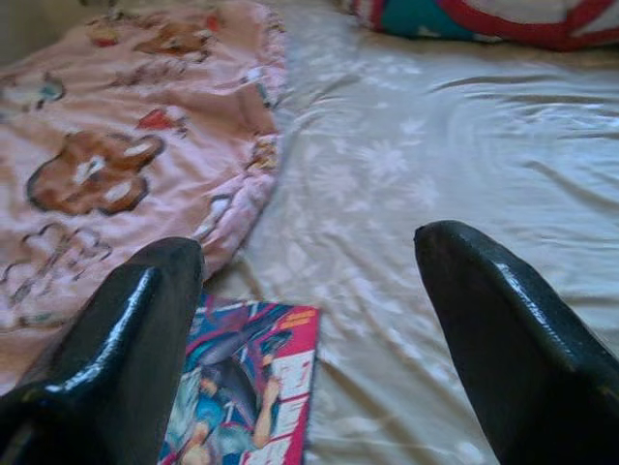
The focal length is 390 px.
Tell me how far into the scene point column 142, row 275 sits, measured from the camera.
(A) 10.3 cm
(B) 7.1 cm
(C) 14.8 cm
(B) 7.1 cm

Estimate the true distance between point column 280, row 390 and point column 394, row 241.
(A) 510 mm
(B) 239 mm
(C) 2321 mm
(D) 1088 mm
(B) 239 mm

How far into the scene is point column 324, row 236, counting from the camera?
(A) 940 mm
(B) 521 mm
(B) 521 mm

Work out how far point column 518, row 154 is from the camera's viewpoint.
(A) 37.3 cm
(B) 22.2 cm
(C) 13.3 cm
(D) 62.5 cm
(D) 62.5 cm

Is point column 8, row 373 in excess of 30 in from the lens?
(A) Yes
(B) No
(B) No

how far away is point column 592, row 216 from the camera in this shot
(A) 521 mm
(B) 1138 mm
(A) 521 mm

